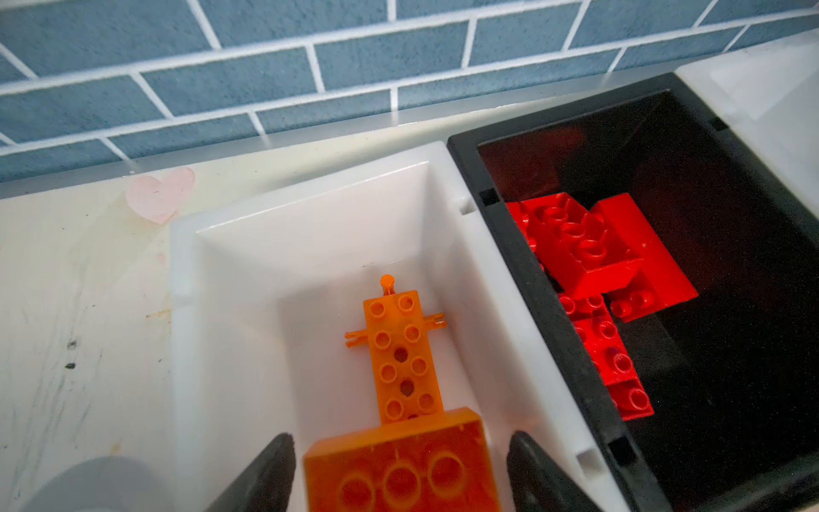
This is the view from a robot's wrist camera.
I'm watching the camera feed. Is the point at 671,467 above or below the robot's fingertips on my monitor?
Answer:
Below
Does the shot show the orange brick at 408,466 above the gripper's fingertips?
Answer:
No
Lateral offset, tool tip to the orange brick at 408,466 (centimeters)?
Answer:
Right: 0.2 centimeters
